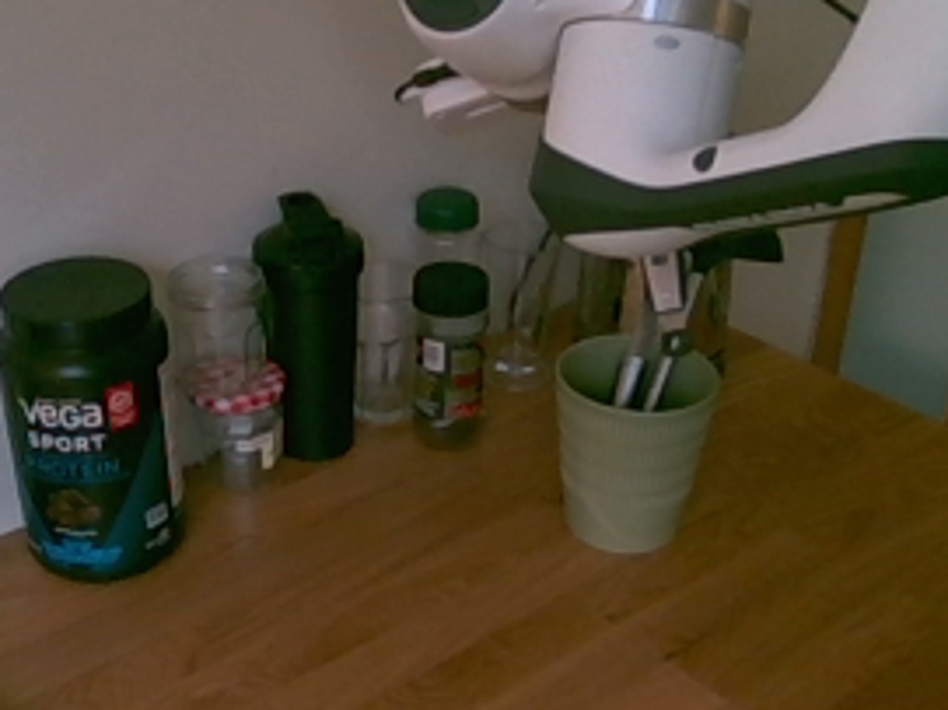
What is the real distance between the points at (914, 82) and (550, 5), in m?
0.21
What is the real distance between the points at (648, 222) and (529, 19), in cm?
11.9
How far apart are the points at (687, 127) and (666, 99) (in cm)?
1.8
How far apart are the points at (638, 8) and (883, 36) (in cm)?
16.5
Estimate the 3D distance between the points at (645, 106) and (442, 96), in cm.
21.9
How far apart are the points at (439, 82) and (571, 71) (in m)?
0.18
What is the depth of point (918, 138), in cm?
55.2
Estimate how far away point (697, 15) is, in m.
0.69
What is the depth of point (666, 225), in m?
0.68
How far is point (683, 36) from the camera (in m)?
0.69
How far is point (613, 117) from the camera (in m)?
0.70
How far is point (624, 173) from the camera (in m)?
0.69
